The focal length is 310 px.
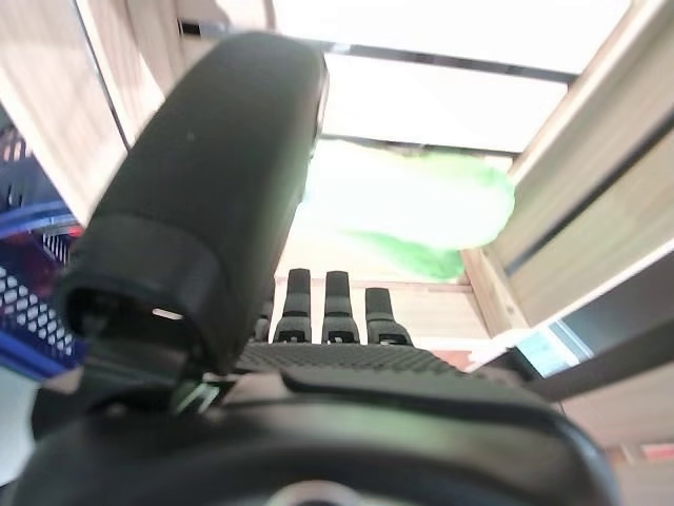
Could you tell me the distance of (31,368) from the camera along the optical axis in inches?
18.83

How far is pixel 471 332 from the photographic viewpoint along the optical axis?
34.0cm

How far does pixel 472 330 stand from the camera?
341 millimetres

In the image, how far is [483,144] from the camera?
28.0cm

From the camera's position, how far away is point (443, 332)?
1.116ft

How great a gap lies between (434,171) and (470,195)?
4.0 centimetres

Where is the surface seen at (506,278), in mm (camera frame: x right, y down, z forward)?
(201, 25, 324)

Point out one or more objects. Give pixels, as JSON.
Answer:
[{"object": "cabbage", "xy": [421, 206]}]

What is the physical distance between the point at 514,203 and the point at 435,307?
0.132 meters

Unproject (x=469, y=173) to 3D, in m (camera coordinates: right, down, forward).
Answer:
(0.148, -0.075, 0.294)

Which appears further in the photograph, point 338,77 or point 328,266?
point 328,266

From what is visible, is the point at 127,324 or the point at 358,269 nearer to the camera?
the point at 127,324

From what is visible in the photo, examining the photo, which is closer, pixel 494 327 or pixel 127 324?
pixel 127 324

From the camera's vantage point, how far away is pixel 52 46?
0.133 m

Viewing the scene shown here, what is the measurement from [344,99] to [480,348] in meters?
0.281

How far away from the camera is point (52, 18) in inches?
5.14

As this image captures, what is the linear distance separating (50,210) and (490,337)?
490mm

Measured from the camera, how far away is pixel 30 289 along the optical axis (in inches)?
19.68
